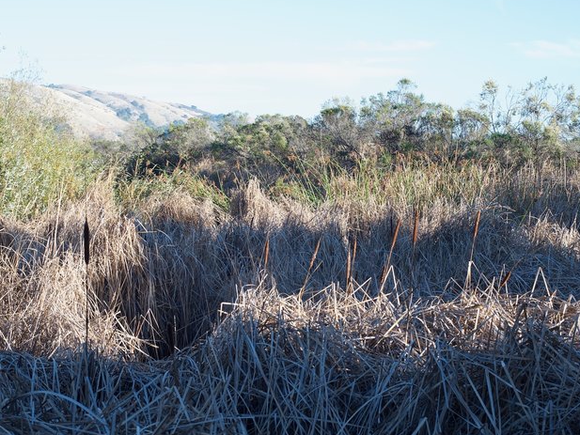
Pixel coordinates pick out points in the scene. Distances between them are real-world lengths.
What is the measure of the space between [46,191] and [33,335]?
472cm

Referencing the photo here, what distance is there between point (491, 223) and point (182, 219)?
2.97 metres

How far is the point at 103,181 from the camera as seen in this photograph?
7.45 metres

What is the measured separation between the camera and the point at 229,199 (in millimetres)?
8261

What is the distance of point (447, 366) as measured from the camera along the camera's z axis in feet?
8.24

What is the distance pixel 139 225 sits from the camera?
5552 mm

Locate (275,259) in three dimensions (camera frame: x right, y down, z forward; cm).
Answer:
(-11, 33, 506)

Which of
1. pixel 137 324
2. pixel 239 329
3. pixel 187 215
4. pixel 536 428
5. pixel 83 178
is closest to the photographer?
pixel 536 428

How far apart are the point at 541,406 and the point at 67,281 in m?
2.96

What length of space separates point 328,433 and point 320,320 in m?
0.76

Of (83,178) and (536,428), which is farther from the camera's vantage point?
(83,178)

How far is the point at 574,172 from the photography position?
8.75 meters

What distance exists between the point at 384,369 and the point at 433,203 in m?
4.60

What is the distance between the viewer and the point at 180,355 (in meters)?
3.19

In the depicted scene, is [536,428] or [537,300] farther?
[537,300]

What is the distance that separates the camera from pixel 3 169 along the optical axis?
8.16m

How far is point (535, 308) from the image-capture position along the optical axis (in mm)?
3087

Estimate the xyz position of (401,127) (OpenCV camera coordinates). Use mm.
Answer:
(2111, -1703, 12260)

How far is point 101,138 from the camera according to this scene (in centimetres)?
2664

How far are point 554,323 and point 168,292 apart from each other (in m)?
2.72

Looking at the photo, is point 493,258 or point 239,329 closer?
point 239,329

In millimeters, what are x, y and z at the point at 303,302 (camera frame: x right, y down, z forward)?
(82, 525, 4018)

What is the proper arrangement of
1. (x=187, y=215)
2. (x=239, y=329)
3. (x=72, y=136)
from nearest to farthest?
(x=239, y=329) → (x=187, y=215) → (x=72, y=136)
